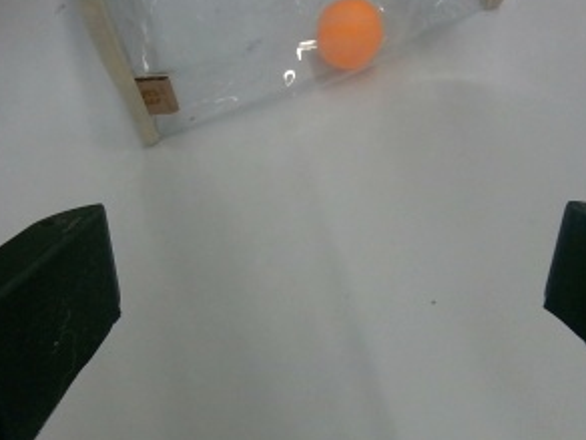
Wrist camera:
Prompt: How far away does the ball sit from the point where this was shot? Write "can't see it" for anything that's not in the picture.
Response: 26.6 centimetres

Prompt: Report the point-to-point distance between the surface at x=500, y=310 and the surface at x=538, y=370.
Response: 3.9 centimetres

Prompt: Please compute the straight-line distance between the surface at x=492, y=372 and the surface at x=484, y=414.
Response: 2.4 centimetres

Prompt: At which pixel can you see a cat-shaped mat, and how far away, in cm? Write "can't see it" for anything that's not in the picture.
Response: can't see it

